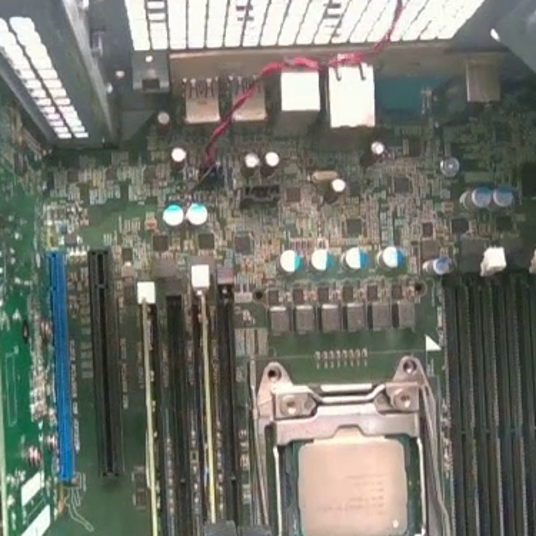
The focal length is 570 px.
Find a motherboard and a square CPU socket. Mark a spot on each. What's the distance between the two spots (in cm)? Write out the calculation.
Motherboard: pixel (70, 359), depth: about 23.0 cm
Square CPU socket: pixel (353, 482), depth: about 22.5 cm
Gap in the image plane: about 12.4 cm
Depth gap = 23.0 - 22.5 = 0.5 cm
Distance = sqrt(gap in the image plane^2 + depth gap^2) = sqrt(12.4^2 + 0.5^2) = 12.4 cm
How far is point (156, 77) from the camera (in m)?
0.20
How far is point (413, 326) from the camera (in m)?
0.23
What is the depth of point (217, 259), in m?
0.23
